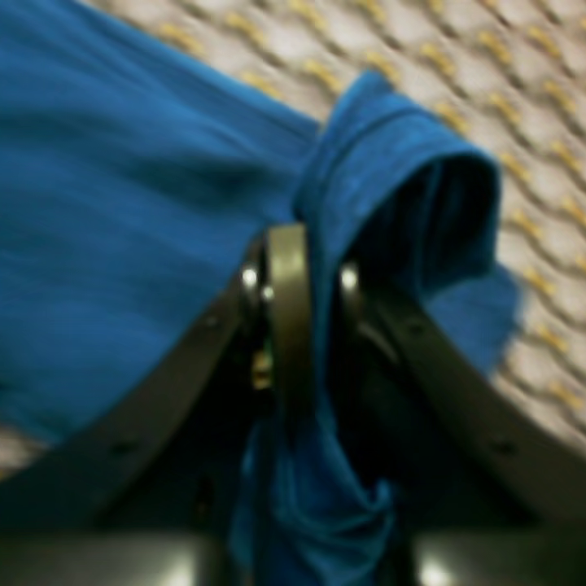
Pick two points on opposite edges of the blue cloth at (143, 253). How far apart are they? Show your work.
Physical size ≈ 16.8 cm
Edge pixels: (33, 435), (244, 87)
Size in pixels = √((244 - 33)² + (435 - 87)²) = 407 px
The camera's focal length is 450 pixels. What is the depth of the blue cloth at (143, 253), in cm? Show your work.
Depth = focal length · physical size / size in pixels = 450 · 16.8 / 407 = 18.6 cm
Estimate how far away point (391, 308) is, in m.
0.089
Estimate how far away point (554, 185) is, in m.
0.215
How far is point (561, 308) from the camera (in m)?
0.216
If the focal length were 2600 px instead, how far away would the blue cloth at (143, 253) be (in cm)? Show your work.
Depth = focal length · physical size / size in pixels = 2600 · 16.8 / 407 = 107.3 cm
